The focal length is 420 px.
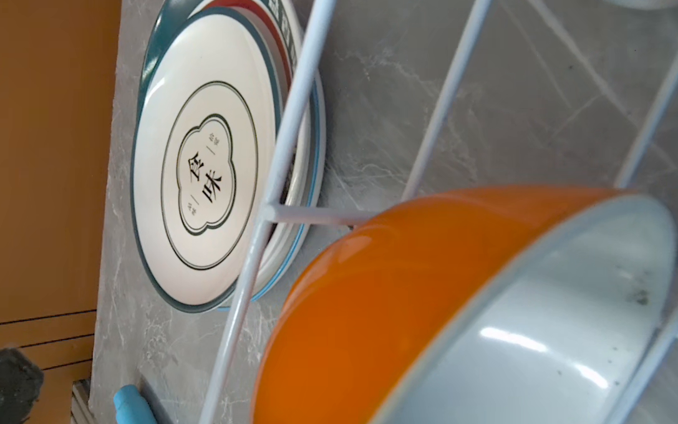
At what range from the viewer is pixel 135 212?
0.31 metres

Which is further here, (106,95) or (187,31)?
(106,95)

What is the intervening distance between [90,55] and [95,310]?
1.079 feet

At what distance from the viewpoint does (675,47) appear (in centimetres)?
15.1

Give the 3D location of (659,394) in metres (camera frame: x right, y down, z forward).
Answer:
(0.100, 0.054, 0.152)

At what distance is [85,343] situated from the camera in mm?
558

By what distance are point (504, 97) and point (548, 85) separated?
0.01 m

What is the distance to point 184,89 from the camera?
0.29m

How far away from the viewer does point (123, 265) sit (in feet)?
1.44

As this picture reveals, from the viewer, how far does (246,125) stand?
0.799ft

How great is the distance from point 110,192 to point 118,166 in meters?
0.04

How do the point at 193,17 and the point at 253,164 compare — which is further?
the point at 193,17

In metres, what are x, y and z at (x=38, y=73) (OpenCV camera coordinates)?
(-0.356, -0.154, 0.446)

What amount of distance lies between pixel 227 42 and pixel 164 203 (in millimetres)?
125

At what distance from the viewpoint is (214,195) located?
26.4 cm

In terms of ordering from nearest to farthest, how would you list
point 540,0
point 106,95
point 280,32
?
point 540,0, point 280,32, point 106,95

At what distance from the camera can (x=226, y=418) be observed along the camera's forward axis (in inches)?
12.15

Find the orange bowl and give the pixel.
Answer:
(435, 366)
